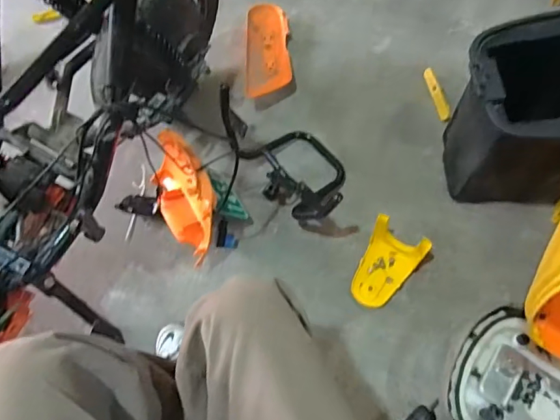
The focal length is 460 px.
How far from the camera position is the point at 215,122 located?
104.5cm

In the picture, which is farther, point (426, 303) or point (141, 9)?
point (426, 303)

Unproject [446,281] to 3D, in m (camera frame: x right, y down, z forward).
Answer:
(0.329, 0.140, 0.898)

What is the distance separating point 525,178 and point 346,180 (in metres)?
0.366

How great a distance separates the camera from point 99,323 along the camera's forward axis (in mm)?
870

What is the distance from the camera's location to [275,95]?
110.2cm

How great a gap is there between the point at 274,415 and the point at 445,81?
92.6 cm

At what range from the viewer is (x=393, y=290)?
89.4 centimetres

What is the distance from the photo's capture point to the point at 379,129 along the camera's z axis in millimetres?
1068

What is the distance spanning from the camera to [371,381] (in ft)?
2.758

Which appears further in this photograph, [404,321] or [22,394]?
[404,321]

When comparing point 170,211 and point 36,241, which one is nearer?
point 36,241

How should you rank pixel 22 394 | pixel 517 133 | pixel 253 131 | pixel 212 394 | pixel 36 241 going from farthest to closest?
1. pixel 253 131
2. pixel 36 241
3. pixel 517 133
4. pixel 212 394
5. pixel 22 394

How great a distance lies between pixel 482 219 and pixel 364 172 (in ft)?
0.893

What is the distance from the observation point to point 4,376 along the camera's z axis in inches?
16.59

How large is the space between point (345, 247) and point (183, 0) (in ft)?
1.973

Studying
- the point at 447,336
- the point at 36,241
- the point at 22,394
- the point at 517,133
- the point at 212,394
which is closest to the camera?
the point at 22,394

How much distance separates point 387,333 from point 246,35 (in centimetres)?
80.9

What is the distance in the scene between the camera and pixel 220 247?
0.930 meters

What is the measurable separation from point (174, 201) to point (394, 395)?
55.9cm

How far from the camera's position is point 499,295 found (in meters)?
0.895

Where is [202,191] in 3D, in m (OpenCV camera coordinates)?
(-0.136, -0.034, 0.806)

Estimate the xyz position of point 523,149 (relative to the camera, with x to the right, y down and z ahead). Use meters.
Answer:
(0.465, -0.115, 0.848)
